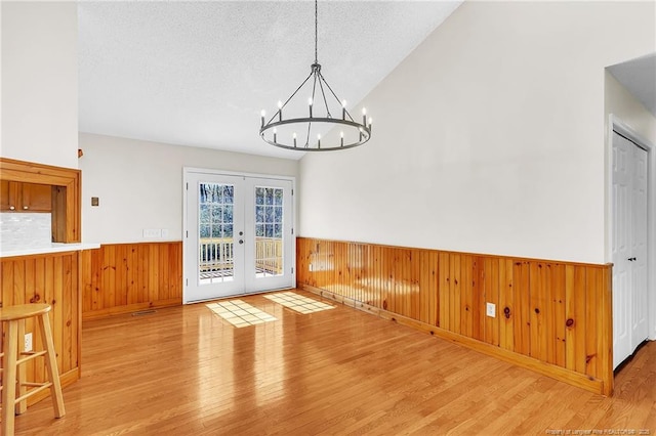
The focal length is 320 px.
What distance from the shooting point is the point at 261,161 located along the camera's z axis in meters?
5.63

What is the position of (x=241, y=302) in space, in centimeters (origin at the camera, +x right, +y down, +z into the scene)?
(-134, 130, 499)

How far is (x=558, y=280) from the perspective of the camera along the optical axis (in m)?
2.61

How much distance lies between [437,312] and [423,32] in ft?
10.1

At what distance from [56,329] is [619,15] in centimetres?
467

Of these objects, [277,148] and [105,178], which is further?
[277,148]

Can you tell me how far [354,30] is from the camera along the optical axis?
330cm

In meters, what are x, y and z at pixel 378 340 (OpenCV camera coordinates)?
(0.53, 1.29, 3.41)

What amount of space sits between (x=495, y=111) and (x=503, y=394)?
2.39 meters

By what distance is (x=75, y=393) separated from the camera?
2334 mm

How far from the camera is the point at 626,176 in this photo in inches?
111

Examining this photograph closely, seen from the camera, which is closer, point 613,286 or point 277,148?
point 613,286

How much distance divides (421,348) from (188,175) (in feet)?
13.2

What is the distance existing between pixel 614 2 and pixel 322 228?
4.16 metres

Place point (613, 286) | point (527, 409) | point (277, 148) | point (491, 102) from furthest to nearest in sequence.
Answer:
point (277, 148), point (491, 102), point (613, 286), point (527, 409)

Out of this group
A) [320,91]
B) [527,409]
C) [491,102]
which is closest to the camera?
[527,409]

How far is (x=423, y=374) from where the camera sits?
8.71 ft

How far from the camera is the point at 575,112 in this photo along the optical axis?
2512 millimetres

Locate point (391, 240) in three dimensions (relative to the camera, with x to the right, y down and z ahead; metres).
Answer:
(0.80, 0.28, 4.10)

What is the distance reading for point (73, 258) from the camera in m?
2.52

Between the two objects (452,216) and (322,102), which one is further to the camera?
(322,102)

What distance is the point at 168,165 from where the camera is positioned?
15.8 ft

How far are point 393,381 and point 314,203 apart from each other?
353cm
